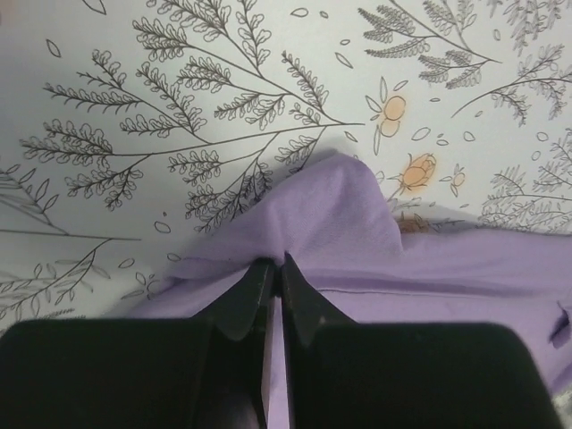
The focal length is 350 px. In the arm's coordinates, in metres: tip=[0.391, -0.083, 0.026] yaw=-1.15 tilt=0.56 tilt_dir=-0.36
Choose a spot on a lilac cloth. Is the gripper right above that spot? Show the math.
Lilac cloth: pixel (326, 216)
Going straight down, the gripper lands at: (266, 247)
Offset right in the picture ~ 0.024 m
Offset up in the picture ~ 0.015 m
Picture right, in the arm's axes = (cos(yaw), sin(yaw)) = (cos(-1.15), sin(-1.15)) = (0.408, -0.913)
Picture up, in the arm's axes = (-sin(yaw), cos(yaw)) = (0.913, 0.408)
Move = offset right * picture right + offset up * picture up = 0.024 * (0.408, -0.913) + 0.015 * (0.913, 0.408) = (0.023, -0.016) m
Goal = tip + move = (0.391, -0.083) + (0.023, -0.016) = (0.414, -0.099) m
Length of the move = sqrt(0.023**2 + (-0.016)**2) = 0.028 m
Lined up (within 0.02 m)? 0.028 >= 0.02, so no
